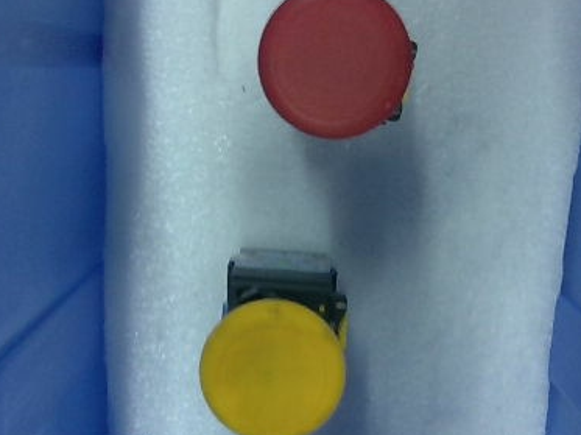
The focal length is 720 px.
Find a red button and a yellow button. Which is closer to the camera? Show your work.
Red button: at (334, 58), depth ~ 17.5 cm
Yellow button: at (274, 370), depth ~ 19.5 cm
Depths: 17.5 < 19.5
Closer: red button
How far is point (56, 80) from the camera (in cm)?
20.9
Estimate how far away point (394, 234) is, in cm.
25.1
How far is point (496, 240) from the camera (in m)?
0.252
